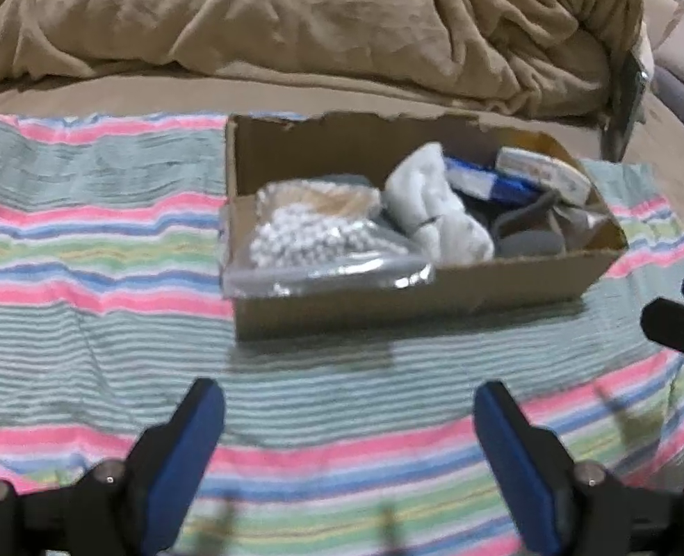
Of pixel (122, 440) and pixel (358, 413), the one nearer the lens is pixel (122, 440).
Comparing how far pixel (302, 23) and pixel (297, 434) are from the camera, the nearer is pixel (297, 434).
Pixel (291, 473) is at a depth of 20.1 cm.
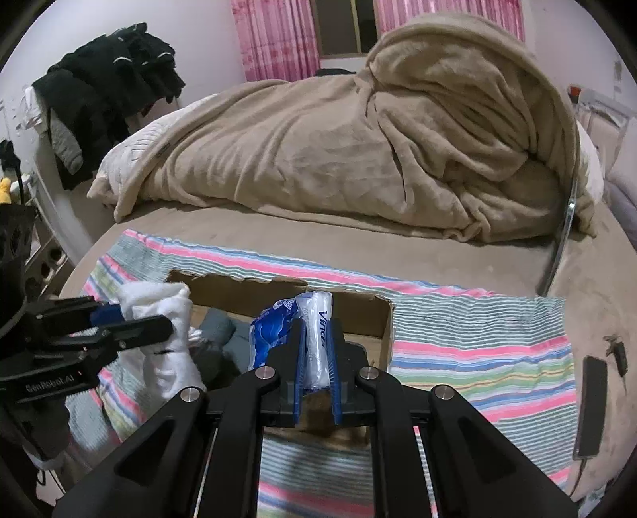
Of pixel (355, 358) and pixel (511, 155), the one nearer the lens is pixel (355, 358).
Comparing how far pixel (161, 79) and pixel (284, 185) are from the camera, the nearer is pixel (284, 185).
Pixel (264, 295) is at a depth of 23.8 cm.
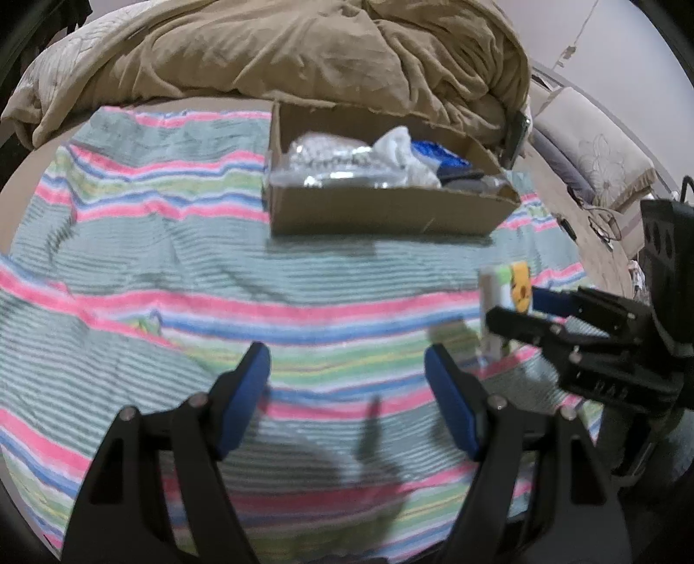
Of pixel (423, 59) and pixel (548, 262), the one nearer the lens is pixel (548, 262).
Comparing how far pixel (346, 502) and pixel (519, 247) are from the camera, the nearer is pixel (346, 502).
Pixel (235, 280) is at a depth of 18.1 cm.
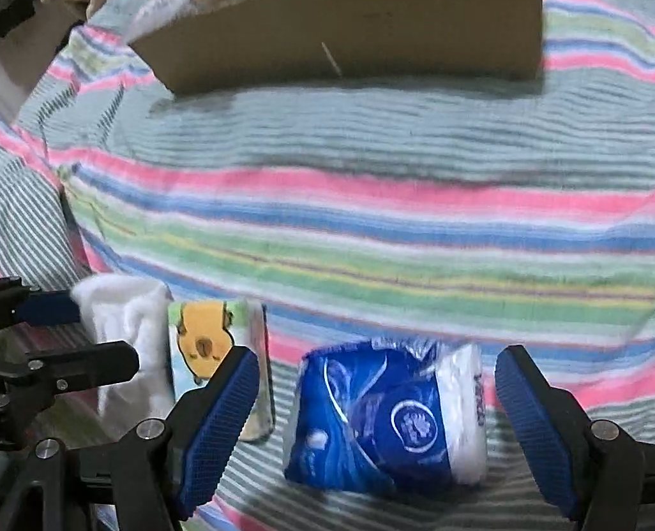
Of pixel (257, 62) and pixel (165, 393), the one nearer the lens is pixel (165, 393).
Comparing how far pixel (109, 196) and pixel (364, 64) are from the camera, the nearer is pixel (364, 64).
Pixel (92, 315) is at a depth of 18.1 cm.
